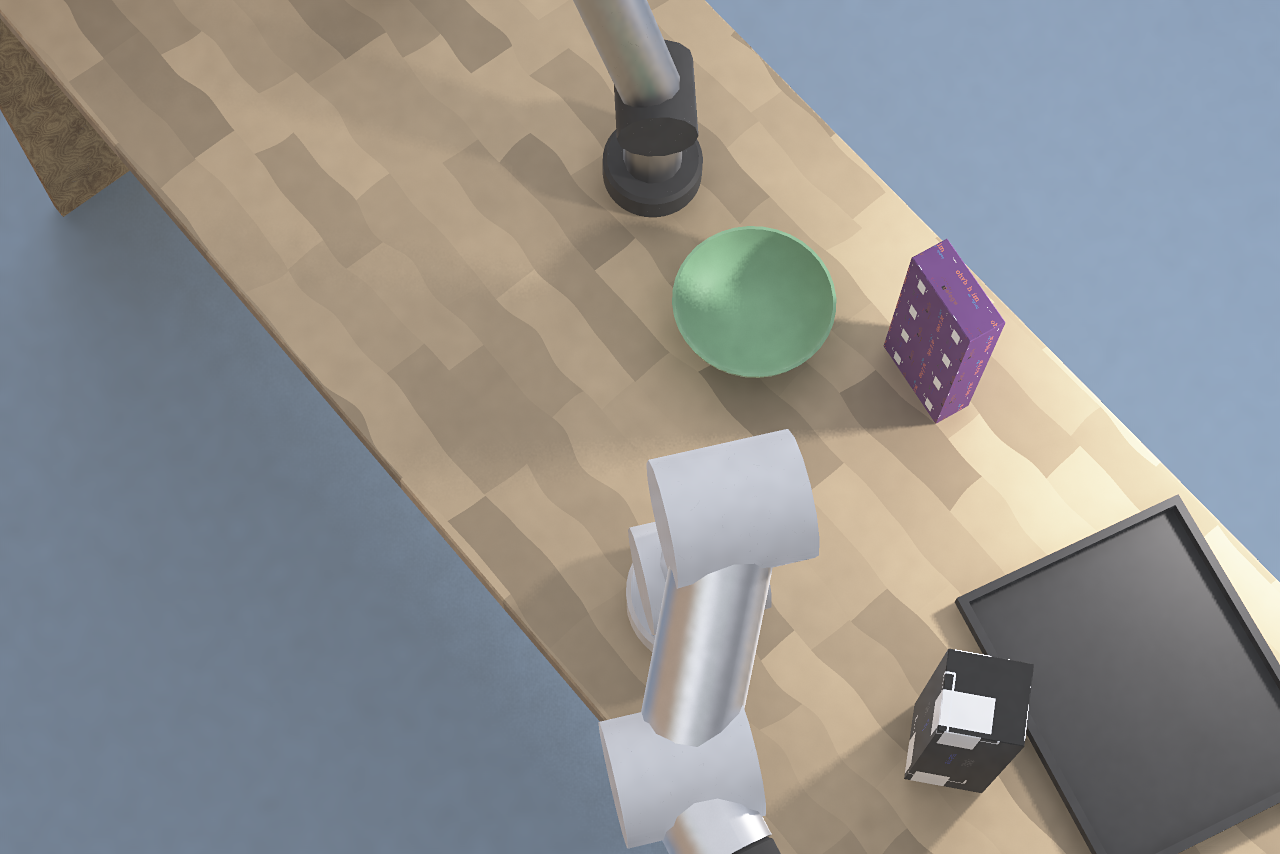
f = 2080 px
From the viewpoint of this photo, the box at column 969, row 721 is 1.6 m away.
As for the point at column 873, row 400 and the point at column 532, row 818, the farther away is the point at column 532, row 818.
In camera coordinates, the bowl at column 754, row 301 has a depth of 1.9 m.
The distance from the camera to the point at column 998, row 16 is 2.9 m.
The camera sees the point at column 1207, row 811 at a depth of 1.8 m.
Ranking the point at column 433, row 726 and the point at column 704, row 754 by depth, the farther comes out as the point at column 433, row 726.
